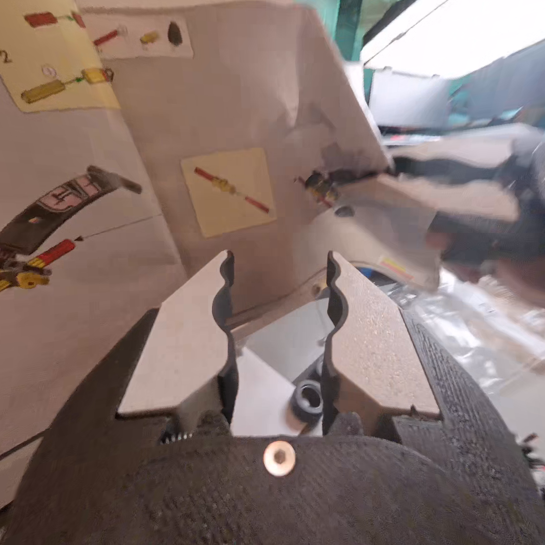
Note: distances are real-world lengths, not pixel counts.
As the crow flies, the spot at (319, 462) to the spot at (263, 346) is 13.9 inches.
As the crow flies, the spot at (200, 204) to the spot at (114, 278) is 2.8 inches.
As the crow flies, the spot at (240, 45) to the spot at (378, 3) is 263.9 inches.
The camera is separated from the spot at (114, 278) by 5.8 inches.
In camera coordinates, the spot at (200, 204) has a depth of 7.1 inches.
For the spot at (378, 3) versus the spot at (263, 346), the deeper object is the spot at (378, 3).
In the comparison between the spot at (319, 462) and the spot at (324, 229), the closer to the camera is the spot at (319, 462).
